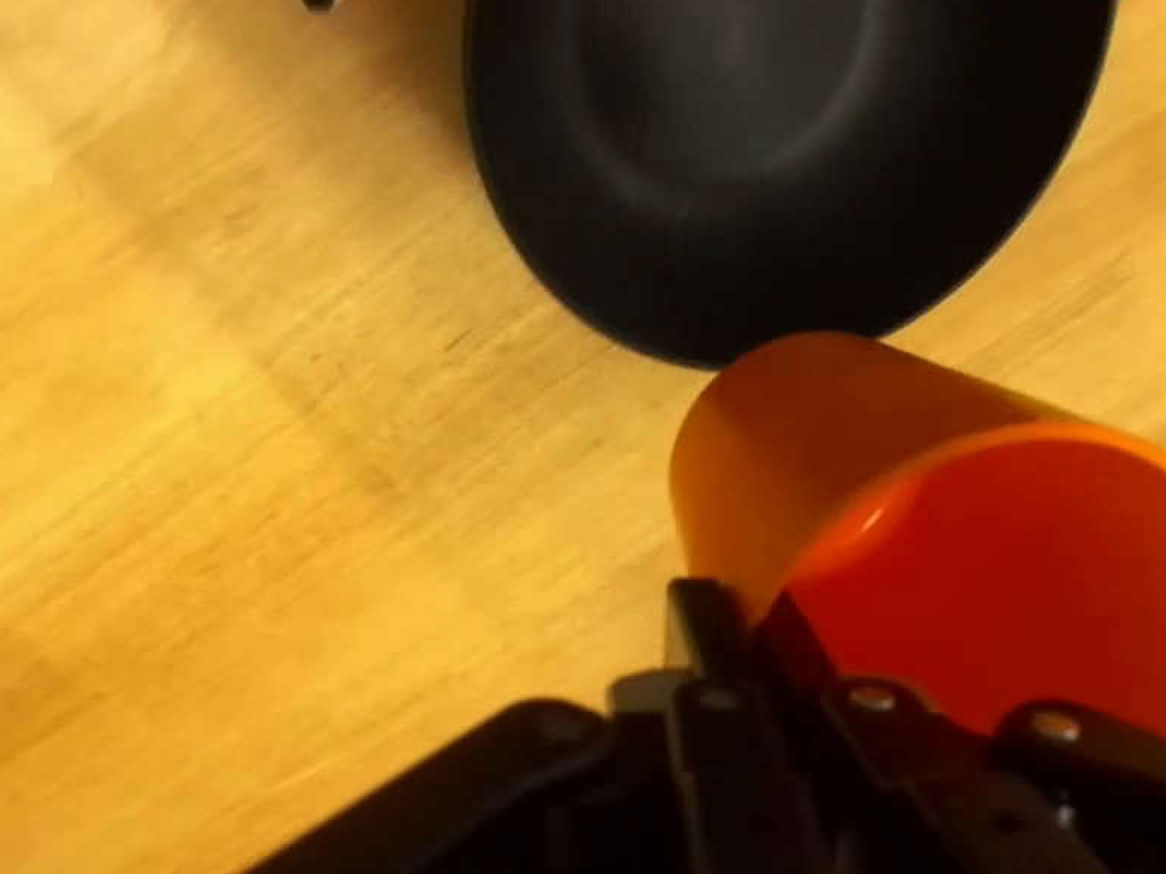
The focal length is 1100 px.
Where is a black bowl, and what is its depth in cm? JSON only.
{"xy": [768, 155], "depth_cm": 35.0}
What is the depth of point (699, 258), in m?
0.35
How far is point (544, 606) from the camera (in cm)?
43.9
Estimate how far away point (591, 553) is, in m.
0.43
